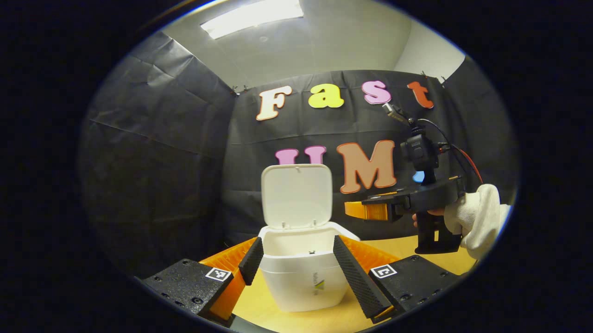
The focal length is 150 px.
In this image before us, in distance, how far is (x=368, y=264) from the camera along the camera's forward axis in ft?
0.243

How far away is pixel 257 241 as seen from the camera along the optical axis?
0.422 feet

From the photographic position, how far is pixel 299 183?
36.3 centimetres

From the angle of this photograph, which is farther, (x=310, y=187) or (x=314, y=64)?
(x=314, y=64)

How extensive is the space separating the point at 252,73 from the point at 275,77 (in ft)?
1.498

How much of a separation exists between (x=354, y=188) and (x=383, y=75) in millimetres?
906

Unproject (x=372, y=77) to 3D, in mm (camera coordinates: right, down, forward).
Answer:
(514, -692, 713)

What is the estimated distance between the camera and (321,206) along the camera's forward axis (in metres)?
0.373

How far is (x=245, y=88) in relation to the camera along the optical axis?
101.9 centimetres

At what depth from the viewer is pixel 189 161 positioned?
23.94 inches

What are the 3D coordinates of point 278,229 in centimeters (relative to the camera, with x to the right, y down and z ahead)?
(-4.9, 18.7, 35.6)

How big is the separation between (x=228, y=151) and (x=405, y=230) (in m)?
1.289

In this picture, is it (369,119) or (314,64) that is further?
(314,64)

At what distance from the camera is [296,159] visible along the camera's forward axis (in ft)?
2.617

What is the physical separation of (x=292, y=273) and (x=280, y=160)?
0.682m

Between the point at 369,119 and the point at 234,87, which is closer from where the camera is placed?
the point at 369,119

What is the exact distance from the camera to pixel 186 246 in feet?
1.619
